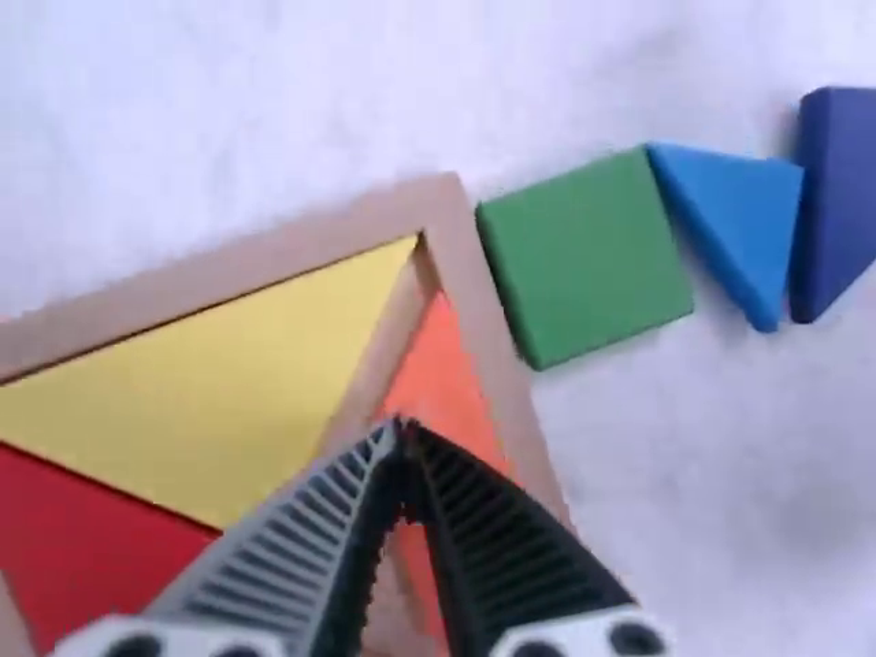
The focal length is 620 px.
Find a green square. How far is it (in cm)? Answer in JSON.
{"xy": [589, 273], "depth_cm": 11.9}
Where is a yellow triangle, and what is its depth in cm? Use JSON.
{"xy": [196, 414], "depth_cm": 11.7}
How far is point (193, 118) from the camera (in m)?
0.117
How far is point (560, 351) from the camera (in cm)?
12.0
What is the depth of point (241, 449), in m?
0.118
